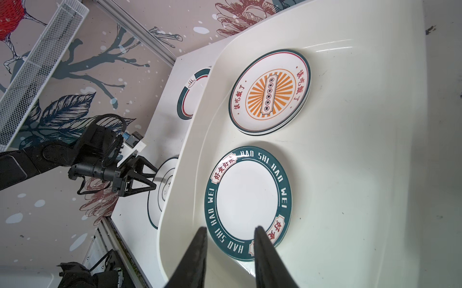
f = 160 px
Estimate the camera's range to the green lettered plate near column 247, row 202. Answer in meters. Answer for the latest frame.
0.300 m
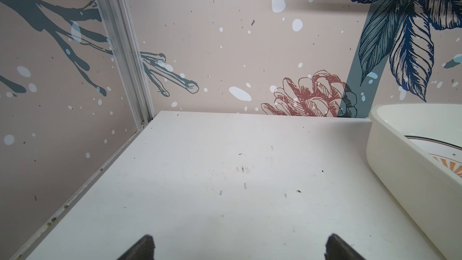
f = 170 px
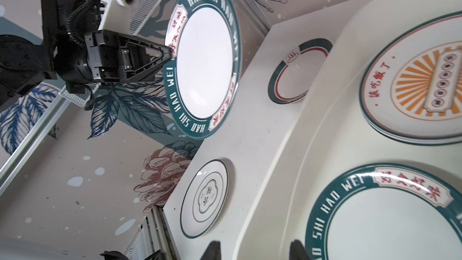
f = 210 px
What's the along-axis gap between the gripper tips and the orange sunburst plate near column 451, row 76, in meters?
0.191 m
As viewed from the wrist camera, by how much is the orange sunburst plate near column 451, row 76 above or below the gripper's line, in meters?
0.028 m up
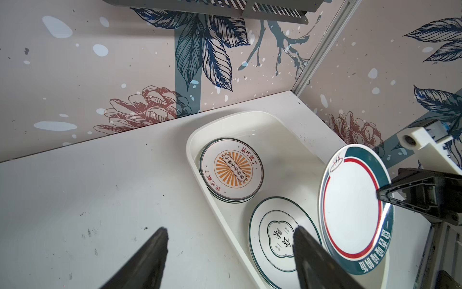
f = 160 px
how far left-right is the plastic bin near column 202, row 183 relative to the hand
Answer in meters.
0.052 m left
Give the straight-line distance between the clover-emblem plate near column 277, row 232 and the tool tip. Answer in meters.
0.356 m
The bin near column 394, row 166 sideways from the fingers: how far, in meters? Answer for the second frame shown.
0.219 m right
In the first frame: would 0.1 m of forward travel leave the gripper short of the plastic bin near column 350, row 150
yes
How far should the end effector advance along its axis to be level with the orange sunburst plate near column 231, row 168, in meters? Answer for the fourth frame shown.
0.310 m
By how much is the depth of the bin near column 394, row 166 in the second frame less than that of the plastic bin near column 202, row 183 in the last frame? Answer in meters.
0.087 m
